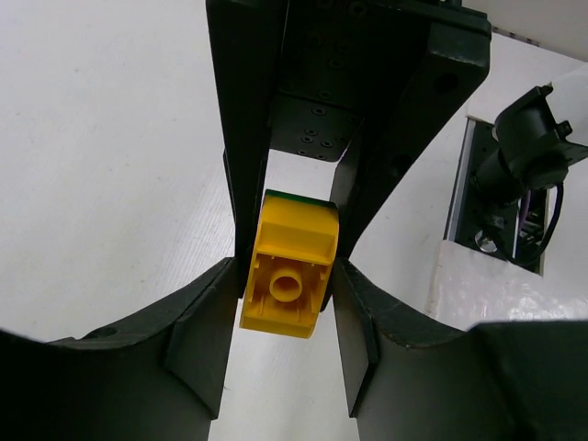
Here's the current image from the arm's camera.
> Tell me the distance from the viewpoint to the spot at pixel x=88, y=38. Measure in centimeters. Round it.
50cm
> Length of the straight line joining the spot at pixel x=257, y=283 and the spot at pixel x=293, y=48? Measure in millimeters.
91mm
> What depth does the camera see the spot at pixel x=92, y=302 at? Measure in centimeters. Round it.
37cm
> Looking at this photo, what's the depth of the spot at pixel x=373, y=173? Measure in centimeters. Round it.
13cm
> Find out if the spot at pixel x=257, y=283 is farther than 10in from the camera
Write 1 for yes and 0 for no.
0
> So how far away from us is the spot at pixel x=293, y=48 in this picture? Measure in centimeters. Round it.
12cm
